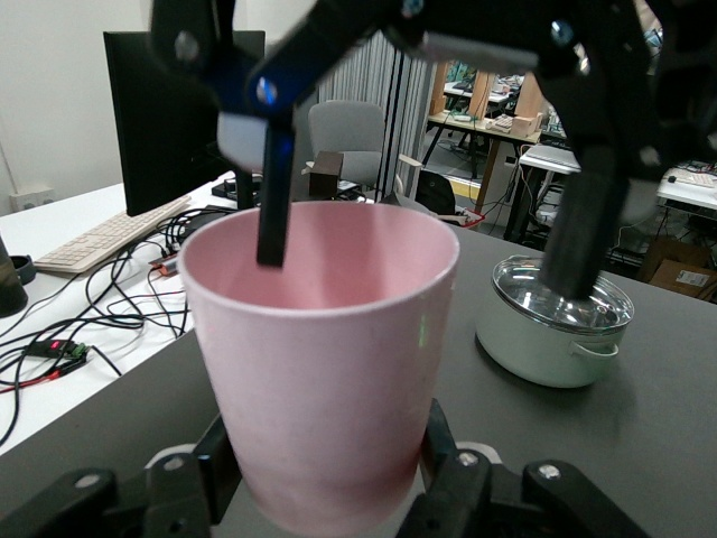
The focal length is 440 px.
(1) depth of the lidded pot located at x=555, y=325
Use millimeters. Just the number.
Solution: 672
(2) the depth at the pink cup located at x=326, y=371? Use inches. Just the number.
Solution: 3.5
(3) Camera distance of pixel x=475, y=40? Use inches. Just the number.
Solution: 4.3
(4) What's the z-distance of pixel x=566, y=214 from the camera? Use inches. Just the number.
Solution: 5.4
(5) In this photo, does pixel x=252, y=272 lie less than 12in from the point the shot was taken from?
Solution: yes
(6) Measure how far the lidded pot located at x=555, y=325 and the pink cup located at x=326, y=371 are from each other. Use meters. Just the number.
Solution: 0.663
